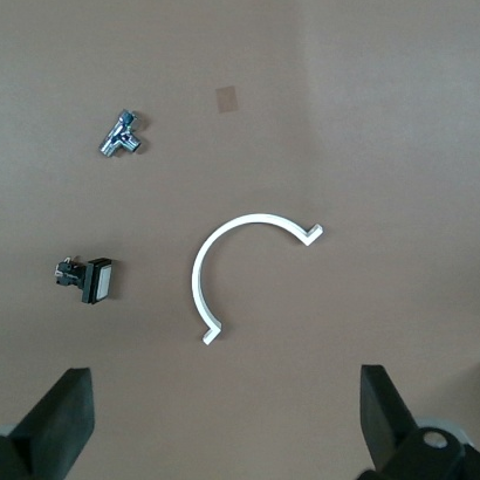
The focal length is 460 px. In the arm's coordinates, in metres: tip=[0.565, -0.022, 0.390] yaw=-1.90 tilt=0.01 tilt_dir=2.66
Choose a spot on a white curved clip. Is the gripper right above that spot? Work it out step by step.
White curved clip: at (249, 219)
Going straight down, the gripper lands at: (250, 223)
Error right in the picture ≈ 0.000 m
Error up in the picture ≈ 0.006 m
Picture right, in the arm's axes = (cos(yaw), sin(yaw)) = (cos(-1.90), sin(-1.90)) = (-0.323, -0.946)
Picture up, in the arm's axes = (-sin(yaw), cos(yaw)) = (0.946, -0.323)
Move = error right × picture right + error up × picture up = 0.000 × (-0.323, -0.946) + 0.006 × (0.946, -0.323) = (0.006, -0.002) m
New position = tip + move = (0.565, -0.022) + (0.006, -0.002) = (0.571, -0.024) m
Distance to move = √(0.006² + (-0.002)²) = 0.006 m
Lined up (within 0.02 m)? 0.006 < 0.02, so yes
